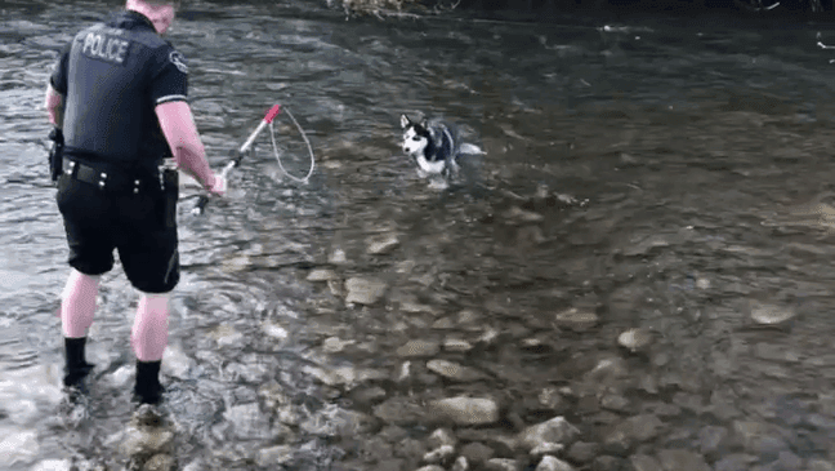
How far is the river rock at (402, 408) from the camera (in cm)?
606.6
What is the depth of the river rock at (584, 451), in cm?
566.0
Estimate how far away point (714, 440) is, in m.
5.773
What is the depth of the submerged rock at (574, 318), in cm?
737.9
